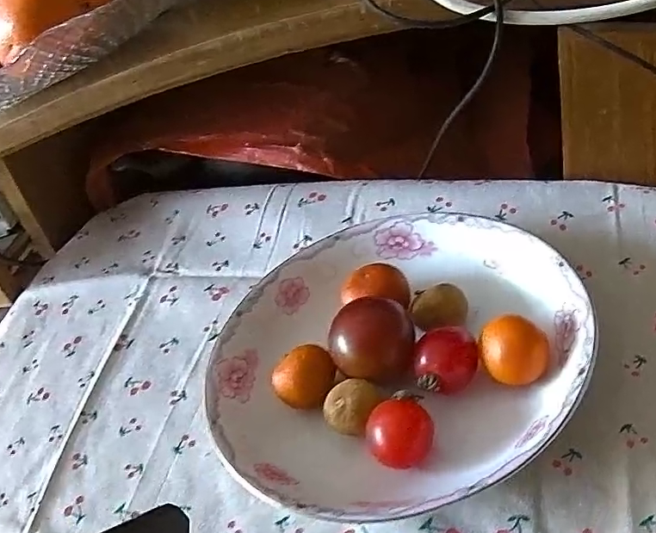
Let me know the depth of the white floral plate at (491,445).
Answer:
About 9.9 inches from the camera.
Find the distance between the white floral plate at (491,445) and the surface at (318,320).
Answer:
It's about 4.9 inches.
What's the range from the camera to the dark tomato at (372,337)?
Answer:
11.1 inches from the camera.
Find the distance between the surface at (246,209) and the camera.
Answer:
17.7 inches or so.
If I drew a straight line from the dark tomato at (372,337) to the surface at (236,294), how long would it be?
Answer:
5.4 inches
Tell me the distance from the camera to the surface at (423,489).
Answer:
Approximately 9.7 inches.
From the camera's point of view, is the surface at (318,320) or the surface at (102,352) farther away?
Answer:
Looks like the surface at (102,352).
what depth is the surface at (236,294) at
Answer:
Estimated at 15.5 inches.
